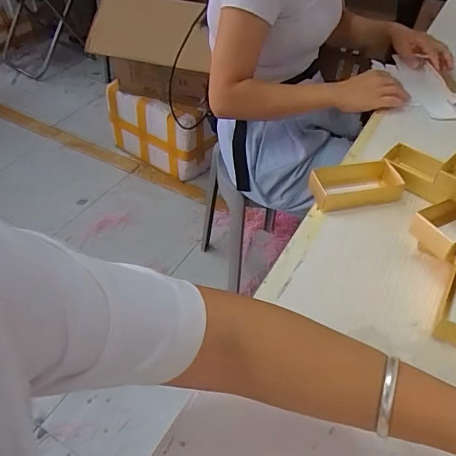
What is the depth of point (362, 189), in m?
0.577
